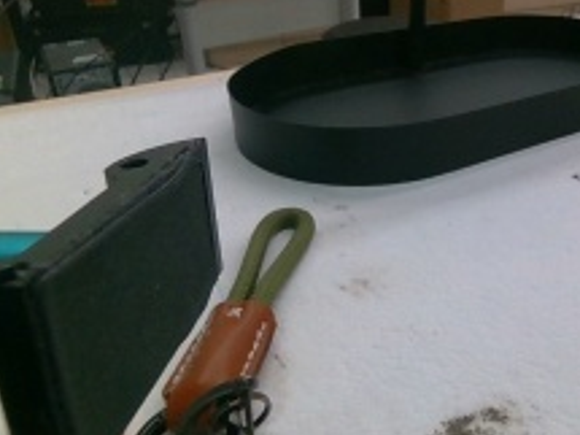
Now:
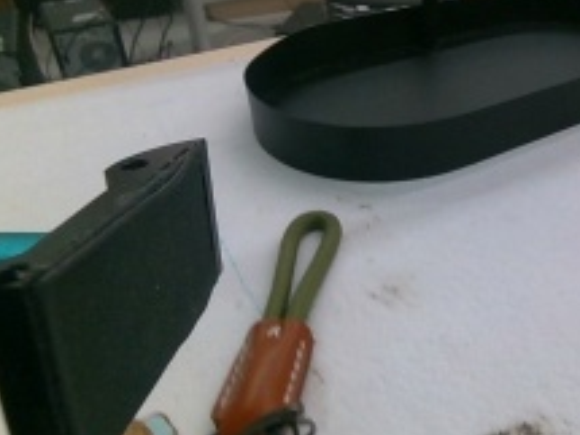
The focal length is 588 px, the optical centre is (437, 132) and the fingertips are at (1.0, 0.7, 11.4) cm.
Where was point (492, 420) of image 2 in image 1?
[457, 404]
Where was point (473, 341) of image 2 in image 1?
[442, 331]
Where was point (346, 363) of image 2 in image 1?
[310, 349]
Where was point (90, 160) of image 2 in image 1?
[70, 164]
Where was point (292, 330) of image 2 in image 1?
[255, 312]
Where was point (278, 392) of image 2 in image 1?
[233, 369]
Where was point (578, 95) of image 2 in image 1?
[561, 108]
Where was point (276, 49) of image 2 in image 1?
[263, 61]
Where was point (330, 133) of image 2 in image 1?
[313, 138]
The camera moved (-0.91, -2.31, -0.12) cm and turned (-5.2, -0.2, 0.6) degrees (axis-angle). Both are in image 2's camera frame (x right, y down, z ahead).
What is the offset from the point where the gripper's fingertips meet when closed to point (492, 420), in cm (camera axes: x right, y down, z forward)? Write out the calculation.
Match in image 1: (457, 404)
Lens distortion: small
Without the rotation = (457, 404) rotated by (5.2, 0.2, -0.6) degrees = (461, 341)
Shift in y = 341 - 420 = -79 px
Pixels from centre = 341 - 132 = 209 px
Depth = (focal length * move down - pixels from centre * move ahead) / shift = (588 * (-2.31) - 209 * (-0.12)) / (-79) = (-1358.28 - (-25.08)) / (-79) = -1333.2 / (-79) = 16.9 cm
Right of the camera = (x - centre x) * depth / focal length = (492 - 437) * 16.9 / 588 = 1.6 cm
Down from the camera = (y - centre y) * depth / focal length = (420 - 132) * 16.9 / 588 = 8.3 cm
Offset = (right, down, depth) - fingertips = (1.6, 8.3, 16.9) - (1.0, 0.7, 11.4) = (0.6, 7.6, 5.5) cm
Between the fingers? no
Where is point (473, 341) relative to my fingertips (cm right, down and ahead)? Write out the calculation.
Match in image 1: (442, 331)
Lens distortion: small
Without the rotation = (442, 331) rotated by (5.2, 0.2, -0.6) degrees = (446, 273)
Shift in y = 273 - 341 = -68 px
Pixels from centre = 273 - 132 = 141 px
Depth = (focal length * move down - pixels from centre * move ahead) / shift = (588 * (-2.31) - 141 * (-0.12)) / (-68) = (-1358.28 - (-16.92)) / (-68) = -1341.36 / (-68) = 19.7 cm
Right of the camera = (x - centre x) * depth / focal length = (473 - 437) * 19.7 / 588 = 1.2 cm
Down from the camera = (y - centre y) * depth / focal length = (341 - 132) * 19.7 / 588 = 7.0 cm
Offset = (right, down, depth) - fingertips = (1.2, 7.0, 19.7) - (1.0, 0.7, 11.4) = (0.2, 6.3, 8.3) cm
Between the fingers? no
